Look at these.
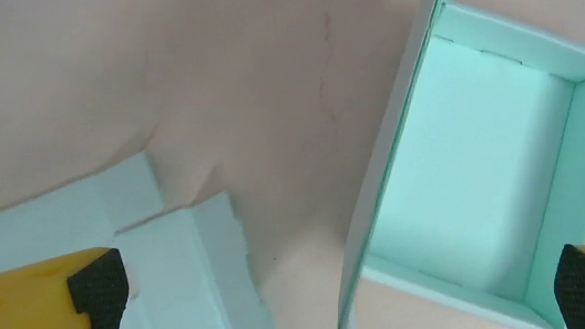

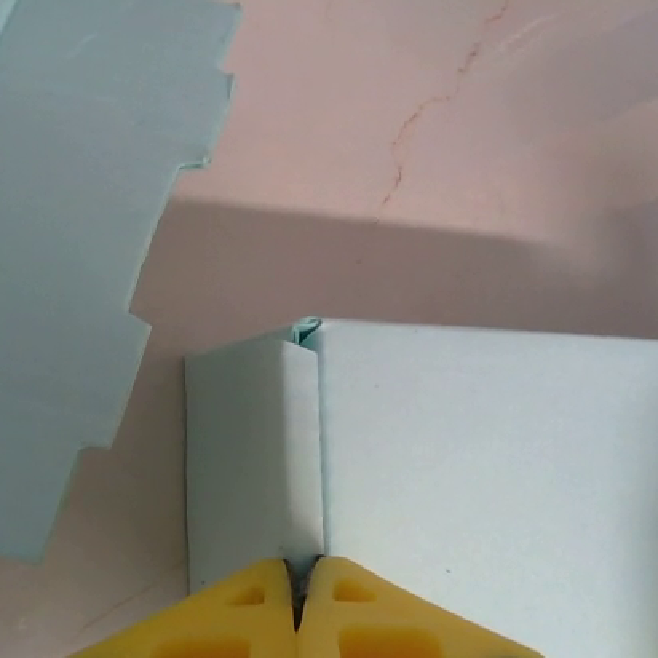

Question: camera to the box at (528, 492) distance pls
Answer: Approximately 4.8 inches.

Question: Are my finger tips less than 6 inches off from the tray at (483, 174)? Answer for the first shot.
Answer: no

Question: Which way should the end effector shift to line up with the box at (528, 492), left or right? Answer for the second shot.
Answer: Pretty sure it's right.

